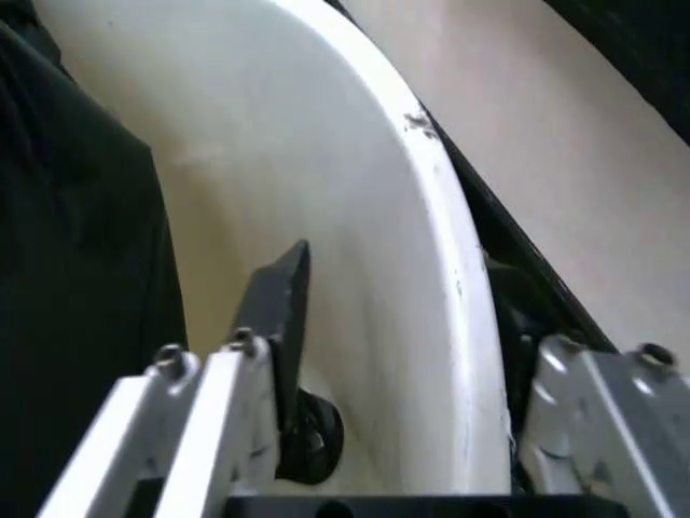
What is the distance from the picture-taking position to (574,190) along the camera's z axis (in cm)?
28.4

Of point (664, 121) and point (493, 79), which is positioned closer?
point (664, 121)

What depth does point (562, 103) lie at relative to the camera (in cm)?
26.9

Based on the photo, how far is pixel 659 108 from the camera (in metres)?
0.21

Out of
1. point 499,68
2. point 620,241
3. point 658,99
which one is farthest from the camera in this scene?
point 499,68

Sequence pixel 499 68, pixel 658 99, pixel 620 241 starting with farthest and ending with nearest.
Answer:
pixel 499 68
pixel 620 241
pixel 658 99

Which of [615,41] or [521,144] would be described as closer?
[615,41]

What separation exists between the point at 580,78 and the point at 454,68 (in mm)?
138

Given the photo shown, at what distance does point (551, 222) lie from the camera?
314 mm

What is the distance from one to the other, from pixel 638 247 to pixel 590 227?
36mm

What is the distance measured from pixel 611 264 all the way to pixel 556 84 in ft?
0.37

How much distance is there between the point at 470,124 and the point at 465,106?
0.063 ft

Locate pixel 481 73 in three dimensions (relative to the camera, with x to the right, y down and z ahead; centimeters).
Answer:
(13.4, -13.4, 33.4)

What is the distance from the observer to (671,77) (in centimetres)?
20.1

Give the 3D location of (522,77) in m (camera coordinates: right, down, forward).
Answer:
(0.153, -0.116, 0.295)

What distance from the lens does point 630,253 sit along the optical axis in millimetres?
256

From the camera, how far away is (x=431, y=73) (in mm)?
397

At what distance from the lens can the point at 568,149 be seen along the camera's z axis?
27.6 centimetres

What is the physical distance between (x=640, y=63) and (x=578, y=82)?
1.64 inches

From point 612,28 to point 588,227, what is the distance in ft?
0.37

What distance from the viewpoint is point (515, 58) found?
0.29 m

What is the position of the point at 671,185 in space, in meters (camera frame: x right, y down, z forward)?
(0.208, -0.035, 0.219)

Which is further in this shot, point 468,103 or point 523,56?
point 468,103
